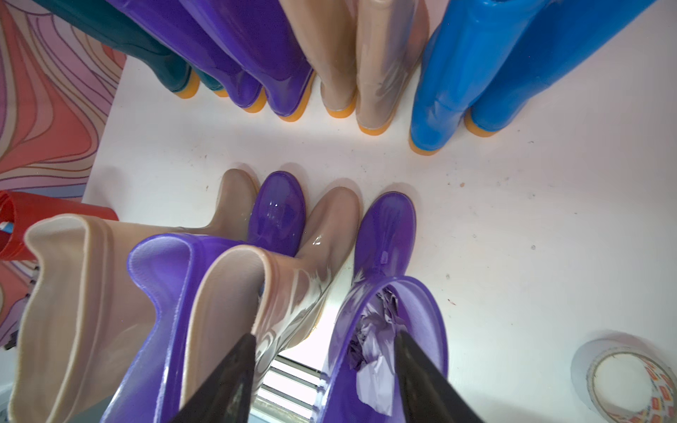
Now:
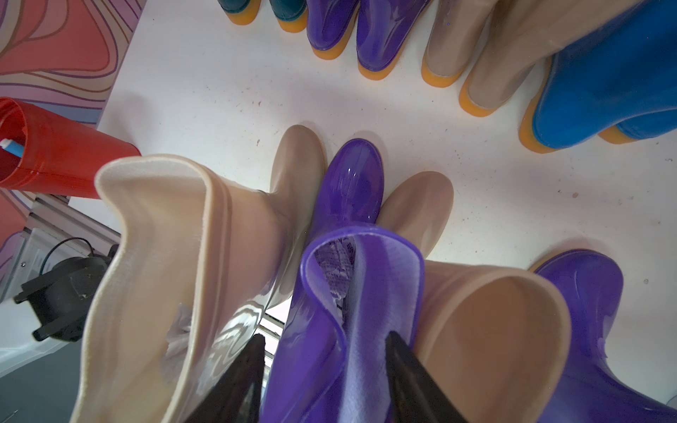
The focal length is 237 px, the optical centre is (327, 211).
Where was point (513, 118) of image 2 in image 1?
[402, 132]
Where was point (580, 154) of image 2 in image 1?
[459, 150]
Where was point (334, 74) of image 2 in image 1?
[260, 122]
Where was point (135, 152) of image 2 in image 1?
[110, 214]
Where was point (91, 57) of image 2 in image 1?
[75, 144]
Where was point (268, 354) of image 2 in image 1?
on the gripper
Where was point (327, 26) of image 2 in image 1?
[242, 90]
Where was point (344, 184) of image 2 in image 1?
[266, 210]
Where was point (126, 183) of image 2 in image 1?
[48, 236]
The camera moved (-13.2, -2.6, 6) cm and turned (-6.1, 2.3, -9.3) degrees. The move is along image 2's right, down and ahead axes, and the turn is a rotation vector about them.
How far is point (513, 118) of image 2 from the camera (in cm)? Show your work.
Same point in image 1: (402, 132)
Lens distortion: small
Corrected for the turn = (402, 132) rotated by (6.1, -2.3, 9.3) degrees = (409, 117)
Parallax in x = 409 - 513 = -104 px
Pixels from centre = 409 - 327 = 82 px
Depth = (focal length × move right - pixels from centre × move ahead) / parallax = (237 × (-13.2) - 82 × 6) / (-104) = (-3128.4 - 492) / (-104) = -3620.4 / (-104) = 34.8 cm
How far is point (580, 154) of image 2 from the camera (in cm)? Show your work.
Same point in image 1: (459, 150)
Lens distortion: small
Corrected for the turn = (459, 150) rotated by (6.1, -2.3, 9.3) degrees = (460, 146)
Parallax in x = 460 - 580 = -120 px
Pixels from centre = 460 - 327 = 133 px
Depth = (focal length × move right - pixels from centre × move ahead) / parallax = (237 × (-13.2) - 133 × 6) / (-120) = (-3128.4 - 798) / (-120) = -3926.4 / (-120) = 32.7 cm
